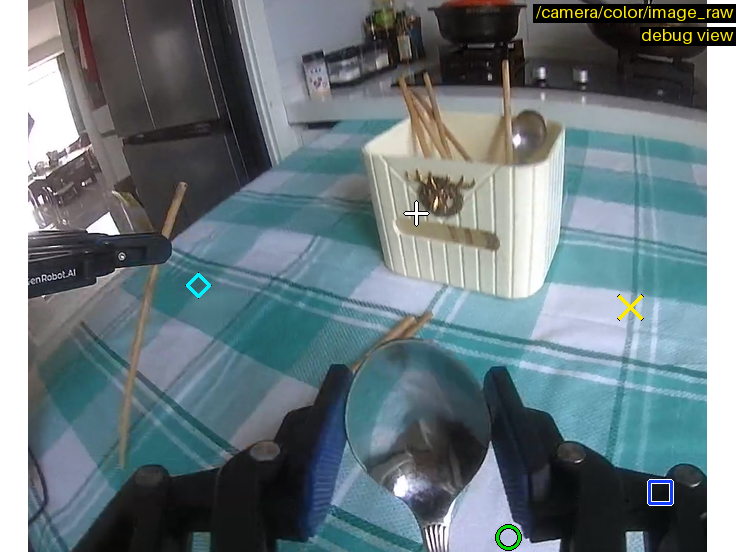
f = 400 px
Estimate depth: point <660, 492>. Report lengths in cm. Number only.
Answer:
6
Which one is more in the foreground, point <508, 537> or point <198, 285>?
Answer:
point <508, 537>
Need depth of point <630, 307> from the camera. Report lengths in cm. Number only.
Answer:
29
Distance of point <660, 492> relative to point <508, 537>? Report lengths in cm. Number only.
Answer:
16
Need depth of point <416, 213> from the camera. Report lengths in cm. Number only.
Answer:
34
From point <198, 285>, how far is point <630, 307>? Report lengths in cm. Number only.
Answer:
46
